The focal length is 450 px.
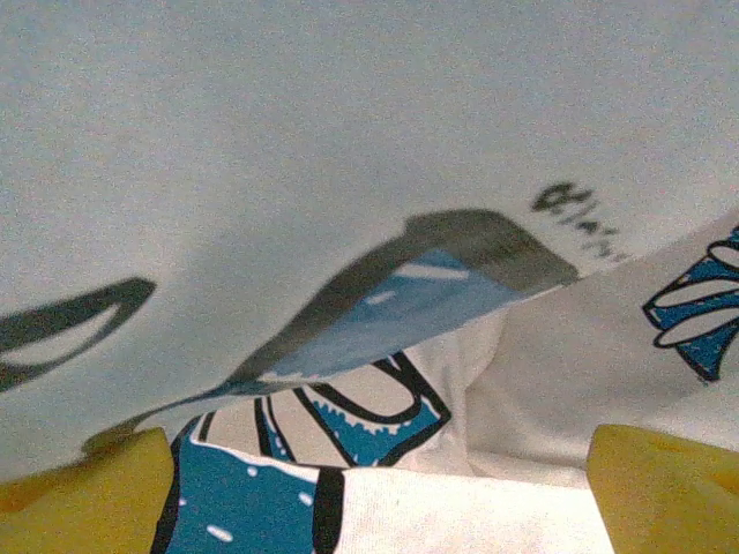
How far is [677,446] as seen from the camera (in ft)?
0.255

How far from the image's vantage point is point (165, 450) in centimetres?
9.3

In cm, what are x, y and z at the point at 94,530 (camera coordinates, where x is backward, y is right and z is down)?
(-7.0, -4.4, 3.9)

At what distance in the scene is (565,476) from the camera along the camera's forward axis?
0.675 ft

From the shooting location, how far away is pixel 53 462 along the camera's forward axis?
2.90 inches

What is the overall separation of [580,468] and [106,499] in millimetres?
195

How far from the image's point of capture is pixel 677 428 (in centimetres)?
18.1

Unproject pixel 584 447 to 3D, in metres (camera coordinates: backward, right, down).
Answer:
(-0.205, 0.098, 0.076)

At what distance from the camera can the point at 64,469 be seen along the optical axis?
0.072 metres

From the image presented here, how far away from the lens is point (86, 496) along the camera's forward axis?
0.069 meters

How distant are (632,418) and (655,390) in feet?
0.051

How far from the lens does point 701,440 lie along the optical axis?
17.4cm

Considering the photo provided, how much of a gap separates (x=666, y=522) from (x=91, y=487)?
9.0 centimetres

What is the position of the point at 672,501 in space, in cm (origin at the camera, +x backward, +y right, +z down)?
(-6.8, 4.6, 3.4)

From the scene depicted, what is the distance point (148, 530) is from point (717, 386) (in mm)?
201

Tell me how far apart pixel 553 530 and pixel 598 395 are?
0.064 metres

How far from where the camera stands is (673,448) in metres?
0.077
